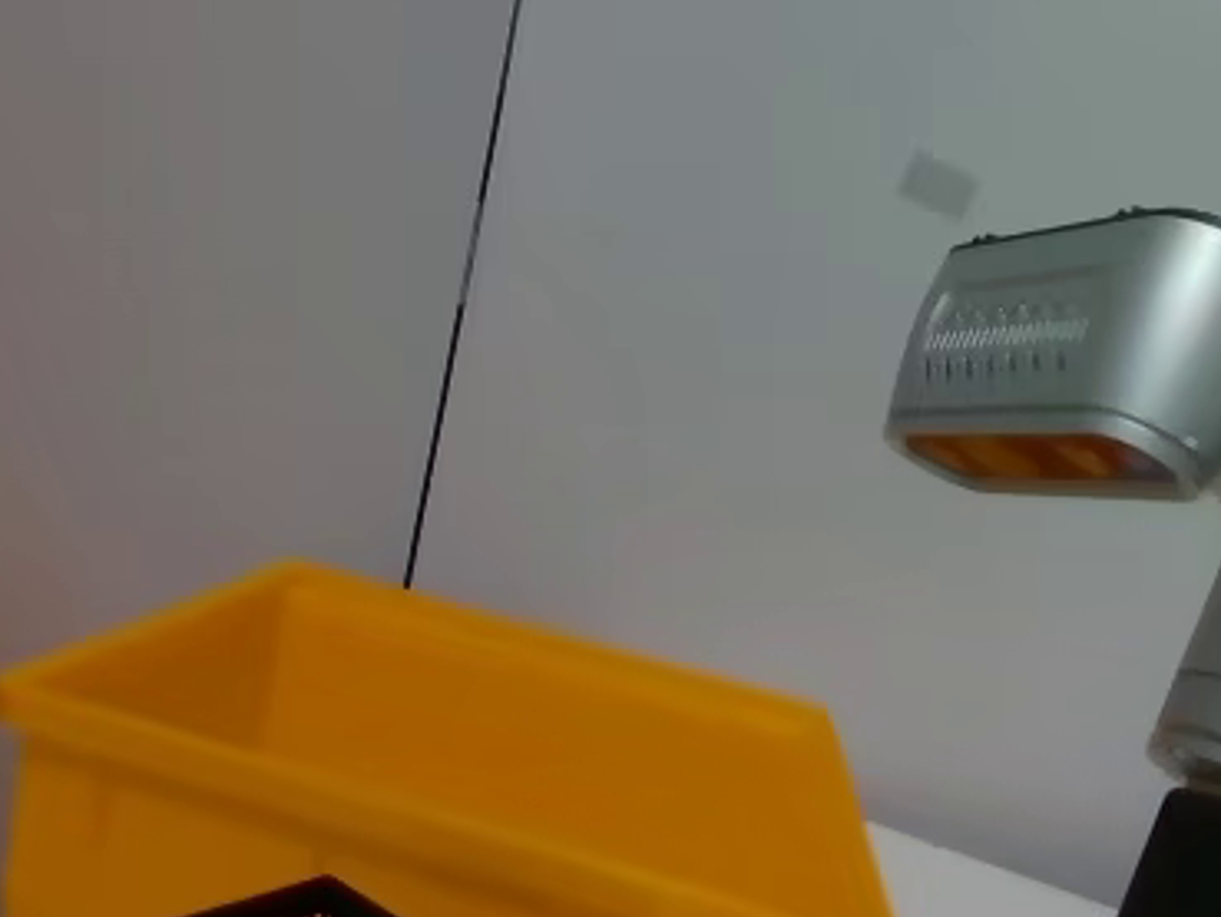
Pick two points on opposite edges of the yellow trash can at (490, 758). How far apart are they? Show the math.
Actual span ≈ 21.9 cm
Opposite edges: (24, 758), (842, 758)
Span in the image = 842 − 24 = 818 px
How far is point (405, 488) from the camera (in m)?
0.871
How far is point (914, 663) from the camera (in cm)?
85.0
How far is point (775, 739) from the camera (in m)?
0.595
